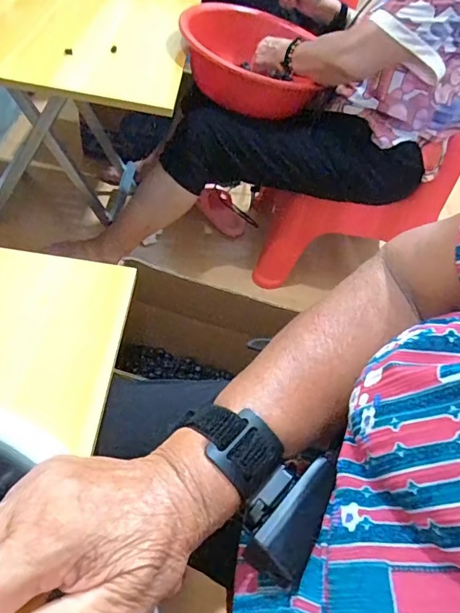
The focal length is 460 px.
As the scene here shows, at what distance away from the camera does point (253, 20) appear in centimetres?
99.5

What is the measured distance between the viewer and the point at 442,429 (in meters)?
0.194

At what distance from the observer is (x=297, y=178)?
3.330 ft

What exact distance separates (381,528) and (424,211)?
972 mm

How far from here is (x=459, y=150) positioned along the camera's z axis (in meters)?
0.959

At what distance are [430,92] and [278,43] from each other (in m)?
0.334

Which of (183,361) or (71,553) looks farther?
(183,361)

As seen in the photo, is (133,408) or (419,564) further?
(133,408)

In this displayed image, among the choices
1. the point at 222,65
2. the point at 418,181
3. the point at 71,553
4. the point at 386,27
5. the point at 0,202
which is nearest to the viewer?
the point at 71,553

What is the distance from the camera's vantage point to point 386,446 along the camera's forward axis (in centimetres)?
21.4

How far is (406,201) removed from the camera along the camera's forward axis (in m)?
1.044

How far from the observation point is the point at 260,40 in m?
1.012

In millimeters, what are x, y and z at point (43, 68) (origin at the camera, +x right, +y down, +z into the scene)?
(-478, -610, 1154)

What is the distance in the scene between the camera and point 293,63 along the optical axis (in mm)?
927

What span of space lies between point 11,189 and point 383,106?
92.7 cm

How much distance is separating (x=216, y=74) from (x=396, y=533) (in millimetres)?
879

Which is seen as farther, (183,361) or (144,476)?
(183,361)

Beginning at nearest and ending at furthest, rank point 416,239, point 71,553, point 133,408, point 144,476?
point 71,553
point 144,476
point 416,239
point 133,408

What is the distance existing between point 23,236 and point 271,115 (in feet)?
2.465

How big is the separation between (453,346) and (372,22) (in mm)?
729

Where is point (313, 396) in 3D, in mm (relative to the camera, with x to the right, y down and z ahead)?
(49, 53, 278)

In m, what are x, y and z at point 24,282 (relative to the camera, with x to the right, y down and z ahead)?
(-0.218, -0.026, 0.483)

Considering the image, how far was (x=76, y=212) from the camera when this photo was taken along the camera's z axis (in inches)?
50.85
